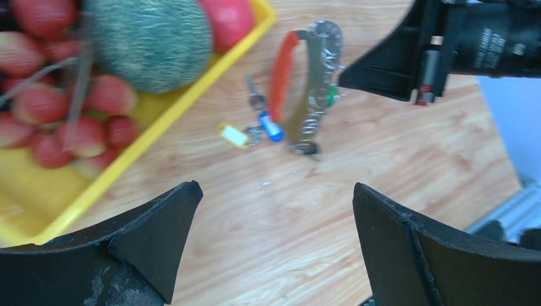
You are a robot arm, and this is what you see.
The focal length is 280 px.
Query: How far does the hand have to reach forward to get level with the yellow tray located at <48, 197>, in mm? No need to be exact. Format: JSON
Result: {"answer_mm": 61}
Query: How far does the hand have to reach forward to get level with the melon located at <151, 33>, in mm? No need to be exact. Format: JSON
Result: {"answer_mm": 155}
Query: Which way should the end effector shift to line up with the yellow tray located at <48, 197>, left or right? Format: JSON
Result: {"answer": "left"}
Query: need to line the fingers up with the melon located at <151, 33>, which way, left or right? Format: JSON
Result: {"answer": "left"}
